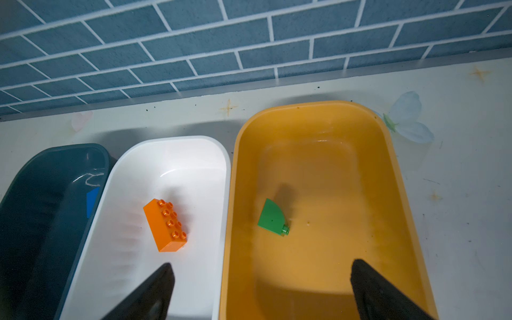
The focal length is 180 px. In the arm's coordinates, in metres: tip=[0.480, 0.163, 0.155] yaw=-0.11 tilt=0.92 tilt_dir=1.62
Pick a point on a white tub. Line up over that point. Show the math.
White tub: at (178, 170)
Spot straight below the gripper: (281, 262)
Error right in the image ~ -0.152 m
Error up in the image ~ 0.121 m
Image right, in the arm's axes = (cos(yaw), sin(yaw)) = (cos(-0.11), sin(-0.11)) = (0.994, -0.110)
Image up, in the arm's axes = (-sin(yaw), cos(yaw)) = (0.110, 0.994)
Move = error right * image right + error up * image up = -0.152 * (0.994, -0.110) + 0.121 * (0.110, 0.994) = (-0.138, 0.137) m
Goal = tip + move = (0.480, 0.163) + (-0.138, 0.137) = (0.342, 0.300) m
Distance to move = sqrt((-0.138)**2 + 0.137**2) = 0.194 m
Already lined up (within 0.02 m)? 0.194 >= 0.02, so no
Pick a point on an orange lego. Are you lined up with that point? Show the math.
Orange lego: at (169, 237)
Spot straight below the gripper: (281, 262)
Error right in the image ~ -0.131 m
Error up in the image ~ 0.027 m
Image right, in the arm's axes = (cos(yaw), sin(yaw)) = (cos(-0.11), sin(-0.11)) = (0.994, -0.110)
Image up, in the arm's axes = (-sin(yaw), cos(yaw)) = (0.110, 0.994)
Move = error right * image right + error up * image up = -0.131 * (0.994, -0.110) + 0.027 * (0.110, 0.994) = (-0.127, 0.041) m
Goal = tip + move = (0.480, 0.163) + (-0.127, 0.041) = (0.353, 0.204) m
Distance to move = sqrt((-0.127)**2 + 0.041**2) = 0.133 m
Lined up (within 0.02 m)? 0.133 >= 0.02, so no
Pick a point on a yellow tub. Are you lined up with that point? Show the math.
Yellow tub: at (315, 158)
Spot straight below the gripper: (281, 262)
Error right in the image ~ 0.055 m
Error up in the image ~ 0.122 m
Image right, in the arm's axes = (cos(yaw), sin(yaw)) = (cos(-0.11), sin(-0.11)) = (0.994, -0.110)
Image up, in the arm's axes = (-sin(yaw), cos(yaw)) = (0.110, 0.994)
Move = error right * image right + error up * image up = 0.055 * (0.994, -0.110) + 0.122 * (0.110, 0.994) = (0.068, 0.115) m
Goal = tip + move = (0.480, 0.163) + (0.068, 0.115) = (0.548, 0.278) m
Distance to move = sqrt(0.068**2 + 0.115**2) = 0.134 m
Lined up (within 0.02 m)? 0.134 >= 0.02, so no
